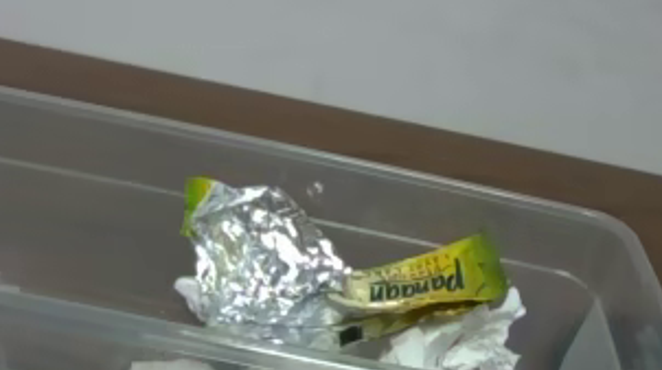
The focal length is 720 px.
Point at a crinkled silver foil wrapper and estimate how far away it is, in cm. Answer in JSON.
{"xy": [272, 268], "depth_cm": 30.8}
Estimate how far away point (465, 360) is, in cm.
30.2
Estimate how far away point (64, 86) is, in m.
0.526
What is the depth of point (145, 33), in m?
0.569
